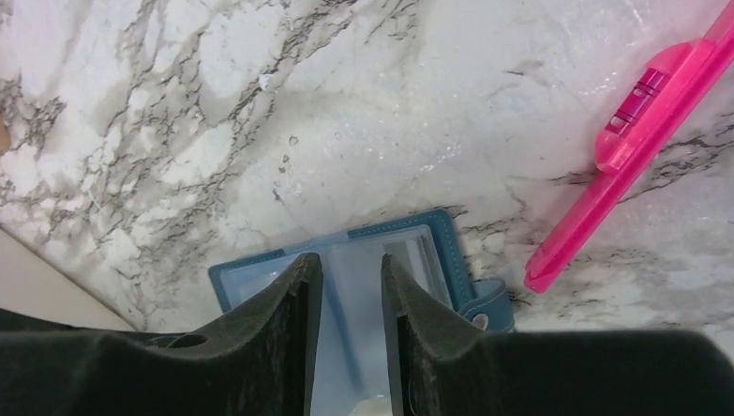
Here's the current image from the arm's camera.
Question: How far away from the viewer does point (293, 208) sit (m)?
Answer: 0.238

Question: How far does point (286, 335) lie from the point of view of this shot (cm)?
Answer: 8.5

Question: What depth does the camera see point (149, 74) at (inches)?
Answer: 10.3

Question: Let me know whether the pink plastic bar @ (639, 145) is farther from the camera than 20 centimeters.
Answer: No

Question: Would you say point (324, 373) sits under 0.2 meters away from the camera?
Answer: No

